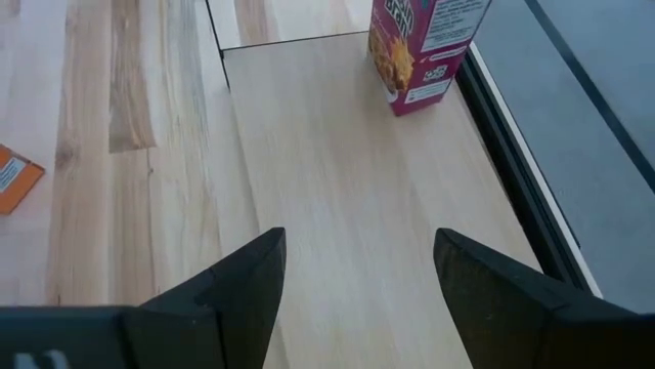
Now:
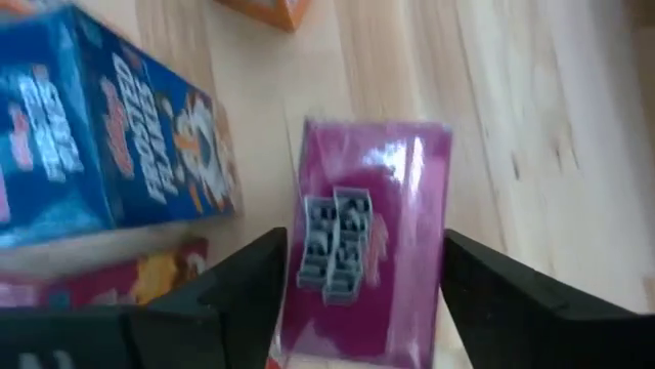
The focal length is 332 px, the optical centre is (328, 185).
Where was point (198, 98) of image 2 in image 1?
out of view
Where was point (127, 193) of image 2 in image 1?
out of view
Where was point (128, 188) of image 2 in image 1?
out of view
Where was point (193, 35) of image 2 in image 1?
out of view
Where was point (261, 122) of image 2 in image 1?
out of view
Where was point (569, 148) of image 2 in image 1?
hidden
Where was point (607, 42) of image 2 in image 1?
[247, 222]
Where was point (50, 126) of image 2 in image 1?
out of view
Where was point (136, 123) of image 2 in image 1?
out of view
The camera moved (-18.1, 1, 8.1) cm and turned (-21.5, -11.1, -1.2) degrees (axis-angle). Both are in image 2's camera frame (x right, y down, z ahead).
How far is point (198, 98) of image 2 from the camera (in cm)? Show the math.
In image 1: out of view, so can't triangulate
Depth by eye ≈ 16.9 cm
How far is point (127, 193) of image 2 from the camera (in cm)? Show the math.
In image 1: out of view, so can't triangulate
Depth by eye ≈ 10.2 cm
